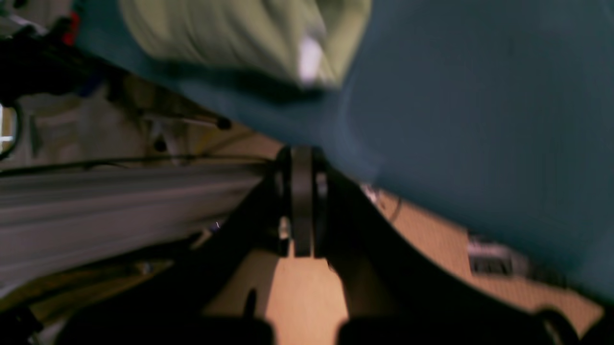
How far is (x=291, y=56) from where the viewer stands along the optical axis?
177mm

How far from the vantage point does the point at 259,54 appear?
7.57 inches

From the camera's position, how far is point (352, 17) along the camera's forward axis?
0.166 meters

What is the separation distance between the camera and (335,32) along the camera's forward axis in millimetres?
169

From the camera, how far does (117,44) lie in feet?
1.175

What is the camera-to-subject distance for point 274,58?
18.6 cm

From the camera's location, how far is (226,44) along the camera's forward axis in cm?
20.9

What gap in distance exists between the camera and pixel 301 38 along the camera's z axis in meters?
0.172

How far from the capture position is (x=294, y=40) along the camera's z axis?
0.174 meters
